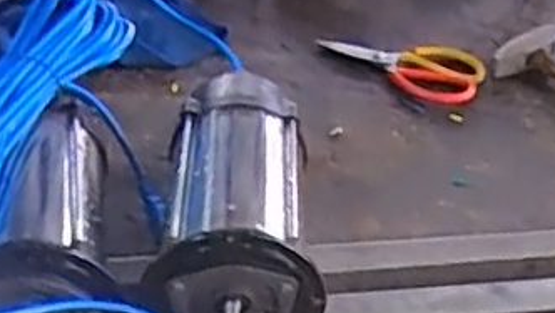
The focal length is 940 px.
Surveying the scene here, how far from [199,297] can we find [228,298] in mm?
23

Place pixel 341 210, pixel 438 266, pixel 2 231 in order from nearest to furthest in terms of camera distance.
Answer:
1. pixel 2 231
2. pixel 438 266
3. pixel 341 210

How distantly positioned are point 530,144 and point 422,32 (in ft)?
1.081

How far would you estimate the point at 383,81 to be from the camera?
1093 millimetres

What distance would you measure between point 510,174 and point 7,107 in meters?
0.504

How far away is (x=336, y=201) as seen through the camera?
3.230 ft

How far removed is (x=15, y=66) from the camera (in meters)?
0.787

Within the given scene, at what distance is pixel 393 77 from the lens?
1.110m

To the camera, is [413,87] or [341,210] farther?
[413,87]

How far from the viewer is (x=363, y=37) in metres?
1.134

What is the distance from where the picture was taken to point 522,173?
38.27 inches

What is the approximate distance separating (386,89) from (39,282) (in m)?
0.516

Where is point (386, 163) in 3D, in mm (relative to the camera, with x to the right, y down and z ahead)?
(116, 7, 993)

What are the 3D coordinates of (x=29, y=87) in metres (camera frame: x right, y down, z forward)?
(-0.202, -0.056, 0.783)

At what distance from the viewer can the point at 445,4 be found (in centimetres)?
128.3

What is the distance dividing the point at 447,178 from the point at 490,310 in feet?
0.614

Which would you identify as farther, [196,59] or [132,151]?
[196,59]

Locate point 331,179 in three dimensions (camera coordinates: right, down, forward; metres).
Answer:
(0.057, 0.025, 0.992)

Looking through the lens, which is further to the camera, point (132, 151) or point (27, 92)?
point (132, 151)

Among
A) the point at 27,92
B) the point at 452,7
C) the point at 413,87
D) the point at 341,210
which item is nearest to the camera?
the point at 27,92

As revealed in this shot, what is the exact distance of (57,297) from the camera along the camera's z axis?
69.9 centimetres

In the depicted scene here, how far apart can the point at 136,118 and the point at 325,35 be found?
0.898 feet

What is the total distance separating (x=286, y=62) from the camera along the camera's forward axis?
1.138 m
